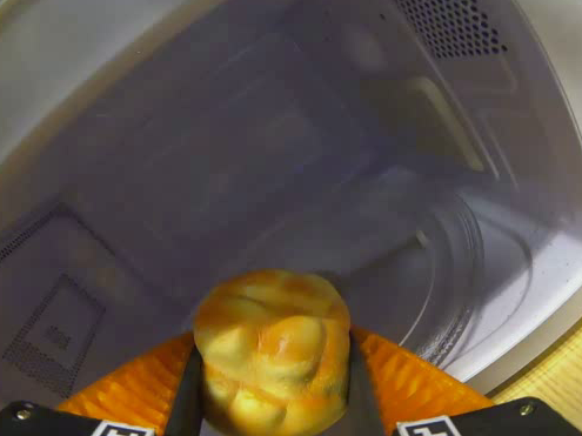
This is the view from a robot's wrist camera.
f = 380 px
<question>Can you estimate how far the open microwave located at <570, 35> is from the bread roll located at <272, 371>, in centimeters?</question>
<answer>15.9 cm.</answer>
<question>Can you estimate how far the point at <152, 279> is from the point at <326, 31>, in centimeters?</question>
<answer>29.0 cm.</answer>
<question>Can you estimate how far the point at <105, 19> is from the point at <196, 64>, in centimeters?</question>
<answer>23.6 cm.</answer>
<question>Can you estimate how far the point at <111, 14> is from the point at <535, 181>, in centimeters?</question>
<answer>18.1 cm.</answer>
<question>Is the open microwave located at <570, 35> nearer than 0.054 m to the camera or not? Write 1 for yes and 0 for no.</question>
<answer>0</answer>
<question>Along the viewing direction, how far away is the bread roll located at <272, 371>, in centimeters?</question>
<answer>10.7 cm.</answer>
